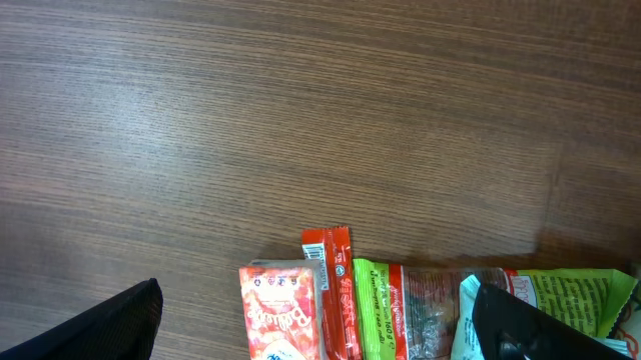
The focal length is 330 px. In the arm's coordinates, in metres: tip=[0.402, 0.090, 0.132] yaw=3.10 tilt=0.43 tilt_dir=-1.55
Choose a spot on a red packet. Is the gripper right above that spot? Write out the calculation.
Red packet: pixel (326, 241)
Going straight down, the gripper lands at: (323, 228)
Offset right in the image ~ 0.002 m
Offset up in the image ~ -0.009 m
Image right, in the arm's axes = (cos(yaw), sin(yaw)) = (cos(3.10), sin(3.10)) = (-0.999, 0.042)
Image up, in the arm's axes = (-sin(yaw), cos(yaw)) = (-0.042, -0.999)
Move = offset right * image right + offset up * image up = 0.002 * (-0.999, 0.042) + (-0.009) * (-0.042, -0.999) = (-0.002, 0.009) m
New position = tip + move = (0.402, 0.090) + (-0.002, 0.009) = (0.400, 0.099) m
Distance to move = sqrt((-0.002)**2 + 0.009**2) = 0.009 m
Lined up (within 0.02 m)? 0.009 < 0.02, so yes
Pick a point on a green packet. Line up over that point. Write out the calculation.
Green packet: pixel (406, 295)
Going straight down, the gripper lands at: (323, 228)
Offset right in the image ~ 0.056 m
Offset up in the image ~ -0.041 m
Image right, in the arm's axes = (cos(yaw), sin(yaw)) = (cos(3.10), sin(3.10)) = (-0.999, 0.042)
Image up, in the arm's axes = (-sin(yaw), cos(yaw)) = (-0.042, -0.999)
Move = offset right * image right + offset up * image up = 0.056 * (-0.999, 0.042) + (-0.041) * (-0.042, -0.999) = (-0.054, 0.043) m
New position = tip + move = (0.402, 0.090) + (-0.054, 0.043) = (0.348, 0.133) m
Distance to move = sqrt((-0.054)**2 + 0.043**2) = 0.069 m
Already lined up (within 0.02 m)? 0.069 >= 0.02, so no
